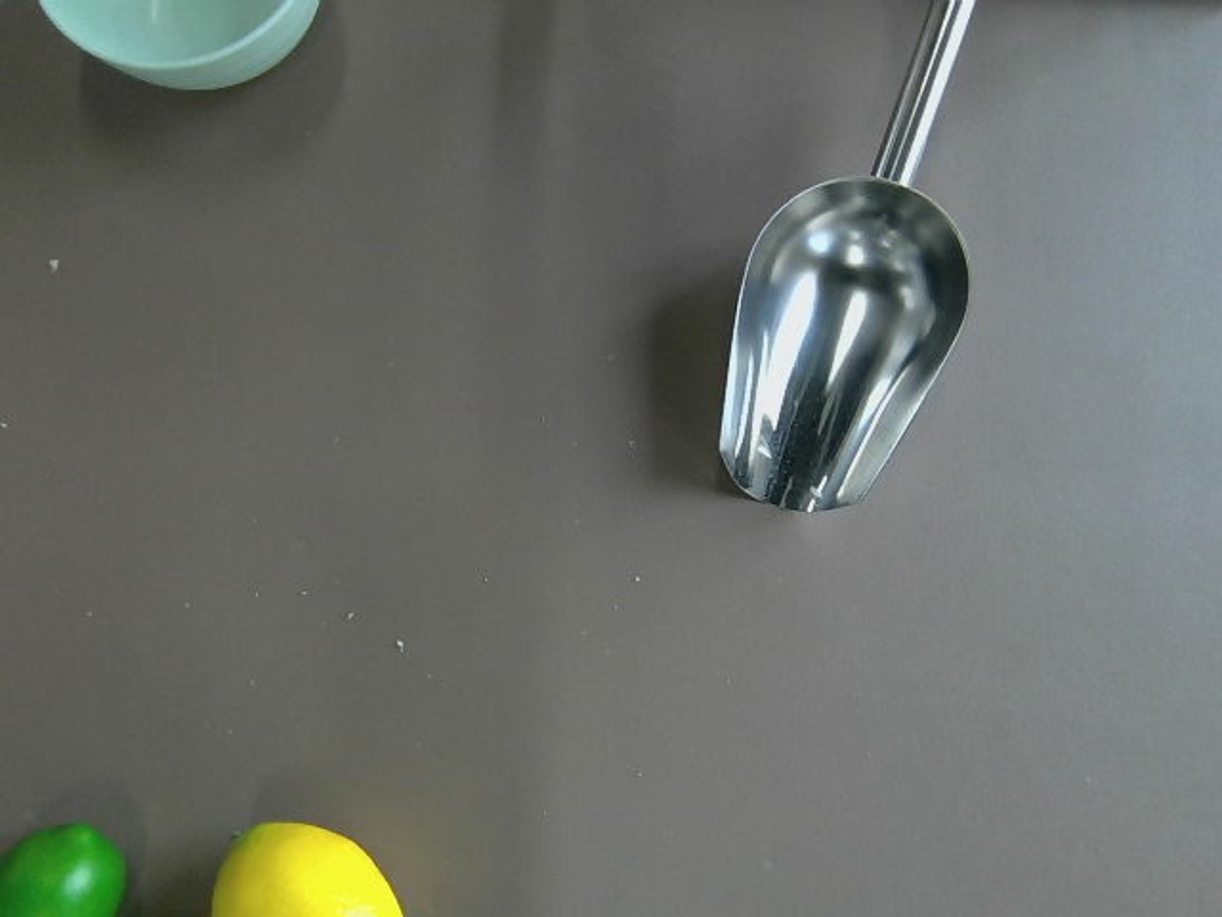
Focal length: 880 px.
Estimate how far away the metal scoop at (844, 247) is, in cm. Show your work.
True span ≈ 8.8 cm
Endpoints: (761, 231), (967, 272)
Span in the image = √((967 − 761)² + (272 − 231)²) = 210 px
Distance = focal length × true span / span in the image = 880 × 8.8 / 210 = 36.9 cm
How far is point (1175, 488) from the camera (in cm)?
40.4
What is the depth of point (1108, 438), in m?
0.41
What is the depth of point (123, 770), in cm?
40.2
